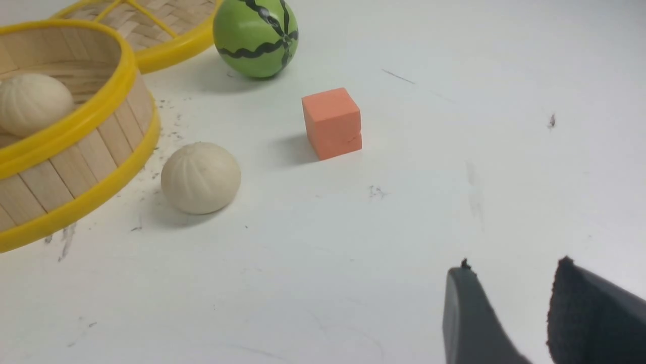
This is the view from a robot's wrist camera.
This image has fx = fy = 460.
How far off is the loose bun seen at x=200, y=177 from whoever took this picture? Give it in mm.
282
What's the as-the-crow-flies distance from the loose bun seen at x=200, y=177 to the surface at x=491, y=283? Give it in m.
0.179
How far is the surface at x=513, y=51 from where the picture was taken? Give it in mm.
416
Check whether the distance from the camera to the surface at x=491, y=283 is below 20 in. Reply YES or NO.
YES
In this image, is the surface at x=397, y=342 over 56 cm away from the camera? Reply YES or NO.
NO
